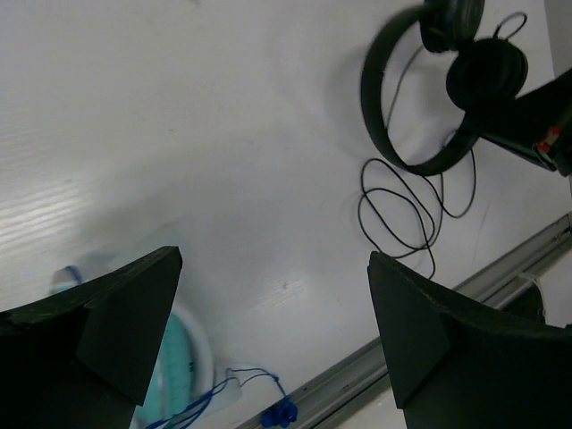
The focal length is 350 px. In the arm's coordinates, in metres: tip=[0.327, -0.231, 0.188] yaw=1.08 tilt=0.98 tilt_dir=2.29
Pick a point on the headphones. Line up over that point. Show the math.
Headphones: pixel (420, 107)
Spot straight below the gripper: (186, 238)
Error right in the image ~ 0.275 m
Error up in the image ~ 0.154 m
Image right, in the arm's axes = (cos(yaw), sin(yaw)) = (cos(1.08), sin(1.08)) = (0.471, 0.882)
Image up, in the arm's axes = (-sin(yaw), cos(yaw)) = (-0.882, 0.471)
Move = error right * image right + error up * image up = 0.275 * (0.471, 0.882) + 0.154 * (-0.882, 0.471) = (-0.006, 0.315) m
Target = tip + move = (0.327, -0.231) + (-0.006, 0.315) = (0.321, 0.084) m
Distance to move = sqrt((-0.006)**2 + 0.315**2) = 0.315 m
Already lined up (within 0.02 m)? 0.315 >= 0.02, so no
